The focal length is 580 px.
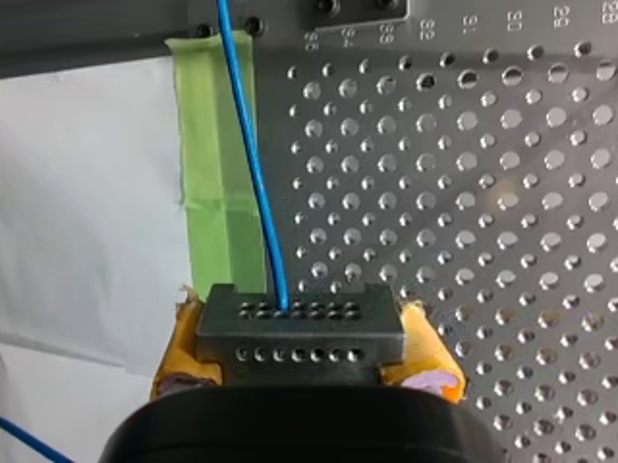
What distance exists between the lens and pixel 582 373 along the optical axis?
298 mm

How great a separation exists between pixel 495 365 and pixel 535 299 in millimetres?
42

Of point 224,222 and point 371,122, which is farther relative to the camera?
point 224,222

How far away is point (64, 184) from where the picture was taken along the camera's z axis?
0.39 m

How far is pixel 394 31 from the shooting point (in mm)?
295

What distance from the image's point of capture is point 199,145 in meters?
0.34

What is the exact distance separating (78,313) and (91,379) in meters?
0.05

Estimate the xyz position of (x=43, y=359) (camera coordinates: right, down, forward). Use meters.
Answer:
(-0.198, 0.096, 0.427)

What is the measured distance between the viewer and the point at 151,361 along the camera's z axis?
391 mm

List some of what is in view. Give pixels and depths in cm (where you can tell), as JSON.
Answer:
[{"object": "white sheet", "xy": [24, 211], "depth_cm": 40.8}, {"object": "green tape", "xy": [211, 174], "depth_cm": 34.5}, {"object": "grey connector", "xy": [300, 323]}, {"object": "blue cable", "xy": [252, 164]}]

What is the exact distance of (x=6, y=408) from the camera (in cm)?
46.4

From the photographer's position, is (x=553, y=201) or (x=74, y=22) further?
(x=74, y=22)

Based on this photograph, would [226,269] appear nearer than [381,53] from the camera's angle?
No

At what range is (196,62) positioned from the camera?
33.5cm

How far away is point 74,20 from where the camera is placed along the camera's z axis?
367mm

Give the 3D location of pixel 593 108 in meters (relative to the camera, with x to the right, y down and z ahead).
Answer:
(0.130, -0.056, 0.274)

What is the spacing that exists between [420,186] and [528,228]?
57 mm

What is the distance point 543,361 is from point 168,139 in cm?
24.5
